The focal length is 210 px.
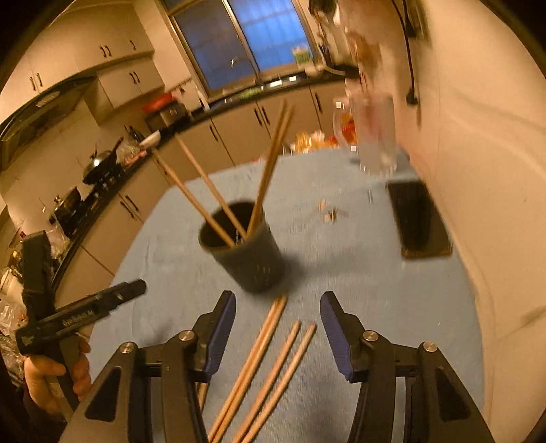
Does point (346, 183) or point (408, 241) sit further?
point (346, 183)

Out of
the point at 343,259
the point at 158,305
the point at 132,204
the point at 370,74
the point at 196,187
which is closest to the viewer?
the point at 343,259

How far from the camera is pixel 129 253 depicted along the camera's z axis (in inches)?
17.97

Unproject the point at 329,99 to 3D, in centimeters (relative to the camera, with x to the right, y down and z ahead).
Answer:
(33.6, -89.4, 107.5)

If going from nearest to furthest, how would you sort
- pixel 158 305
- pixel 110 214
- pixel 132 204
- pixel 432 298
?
pixel 432 298, pixel 158 305, pixel 110 214, pixel 132 204

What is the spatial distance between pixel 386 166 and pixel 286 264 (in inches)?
10.37

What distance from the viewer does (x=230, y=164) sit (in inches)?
62.61

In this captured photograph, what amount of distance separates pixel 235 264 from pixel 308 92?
50.92 inches

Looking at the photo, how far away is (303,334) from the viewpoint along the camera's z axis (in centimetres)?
22.1

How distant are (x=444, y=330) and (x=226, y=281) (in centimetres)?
29.9

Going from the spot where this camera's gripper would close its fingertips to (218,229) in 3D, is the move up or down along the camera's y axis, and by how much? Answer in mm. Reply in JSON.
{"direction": "up", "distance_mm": 50}

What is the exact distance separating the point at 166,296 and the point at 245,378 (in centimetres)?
20.6

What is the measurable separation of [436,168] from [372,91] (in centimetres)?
70.0

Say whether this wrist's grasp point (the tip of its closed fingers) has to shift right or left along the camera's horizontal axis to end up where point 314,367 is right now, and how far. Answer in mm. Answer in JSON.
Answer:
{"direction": "right", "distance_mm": 39}

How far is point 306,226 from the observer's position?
0.327 meters

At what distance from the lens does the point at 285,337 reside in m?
0.225

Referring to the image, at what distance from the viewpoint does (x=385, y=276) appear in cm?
23.2

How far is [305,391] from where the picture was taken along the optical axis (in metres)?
0.176

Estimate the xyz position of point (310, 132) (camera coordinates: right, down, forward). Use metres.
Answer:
(0.230, -0.750, 1.292)

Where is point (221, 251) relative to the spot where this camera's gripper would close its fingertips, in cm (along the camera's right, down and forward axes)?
(-5.6, -2.6, 7.6)

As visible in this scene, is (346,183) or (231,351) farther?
(346,183)

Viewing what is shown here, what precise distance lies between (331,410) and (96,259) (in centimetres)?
117.0

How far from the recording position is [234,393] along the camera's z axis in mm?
188

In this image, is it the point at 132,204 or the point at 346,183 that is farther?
the point at 132,204

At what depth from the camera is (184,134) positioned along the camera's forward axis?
4.514 ft

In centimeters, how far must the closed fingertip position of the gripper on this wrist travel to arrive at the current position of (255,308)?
14.4

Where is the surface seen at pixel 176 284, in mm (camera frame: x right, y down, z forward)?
(-174, 76, 332)
